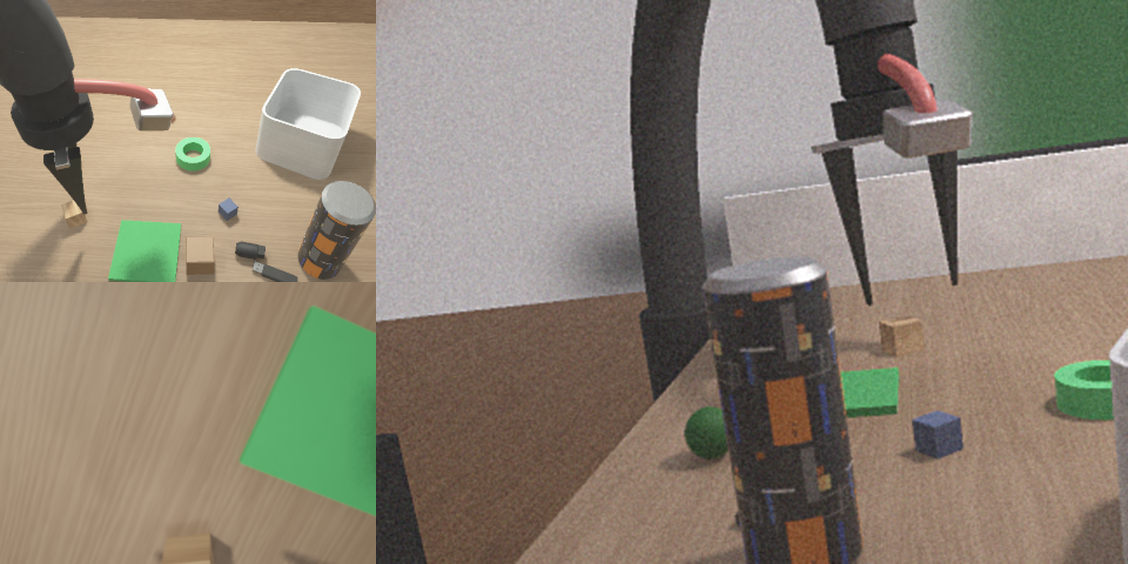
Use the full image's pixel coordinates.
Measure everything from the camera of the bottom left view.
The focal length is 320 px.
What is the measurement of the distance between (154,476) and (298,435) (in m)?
0.080

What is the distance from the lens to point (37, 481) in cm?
18.0

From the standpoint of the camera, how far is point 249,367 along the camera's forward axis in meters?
0.159

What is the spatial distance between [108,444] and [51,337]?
6.0 centimetres

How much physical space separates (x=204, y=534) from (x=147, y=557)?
0.038m

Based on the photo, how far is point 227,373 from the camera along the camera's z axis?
0.526 ft

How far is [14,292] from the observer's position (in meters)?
0.159

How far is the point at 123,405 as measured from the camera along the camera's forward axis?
0.550 ft

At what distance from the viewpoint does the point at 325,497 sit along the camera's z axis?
17.2cm

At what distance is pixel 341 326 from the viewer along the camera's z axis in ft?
0.479

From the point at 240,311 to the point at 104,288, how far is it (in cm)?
6.5

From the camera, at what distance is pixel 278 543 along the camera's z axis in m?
0.180

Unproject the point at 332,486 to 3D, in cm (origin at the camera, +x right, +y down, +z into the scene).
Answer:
(7.7, 3.4, 16.3)

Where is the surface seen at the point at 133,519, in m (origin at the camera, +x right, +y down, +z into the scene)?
(-0.031, 0.055, 0.182)
